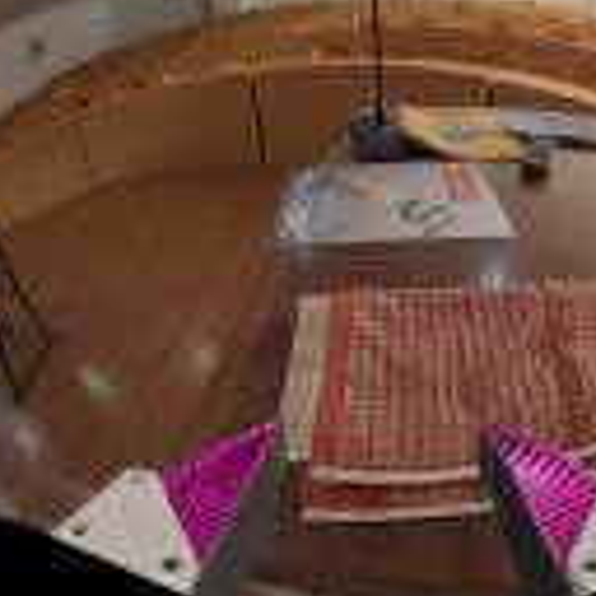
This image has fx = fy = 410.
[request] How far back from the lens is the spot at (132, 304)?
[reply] That's 6.6 feet.
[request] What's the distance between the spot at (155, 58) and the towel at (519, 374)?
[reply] It comes to 17.6 feet.
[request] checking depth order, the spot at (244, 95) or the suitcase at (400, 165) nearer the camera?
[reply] I can't answer that: there isn't a suitcase in the photo.
